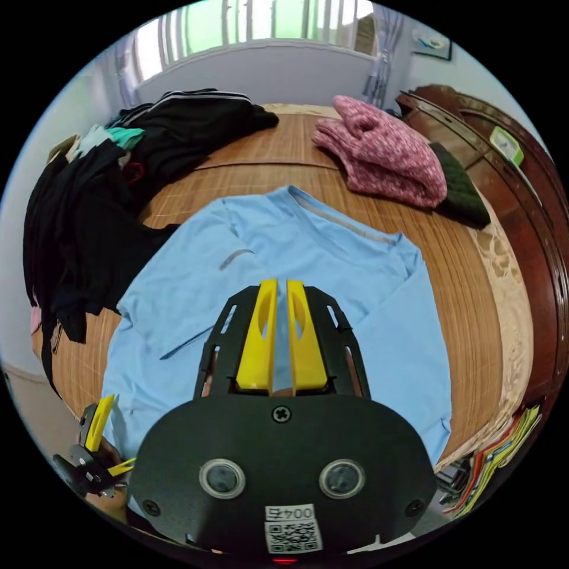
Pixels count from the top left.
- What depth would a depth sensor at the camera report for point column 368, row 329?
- Around 8.6 inches.
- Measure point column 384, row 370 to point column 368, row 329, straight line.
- Roughly 2.7 inches in a straight line.
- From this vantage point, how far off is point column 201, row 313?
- 9.0 inches, roughly.
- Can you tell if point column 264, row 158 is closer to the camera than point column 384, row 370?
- No
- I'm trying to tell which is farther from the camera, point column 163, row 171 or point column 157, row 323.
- It would be point column 163, row 171.
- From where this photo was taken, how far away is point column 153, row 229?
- About 10.5 inches.
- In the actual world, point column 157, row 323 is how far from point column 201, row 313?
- Around 3.3 inches.
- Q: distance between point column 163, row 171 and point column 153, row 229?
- Roughly 8.4 inches in a straight line.
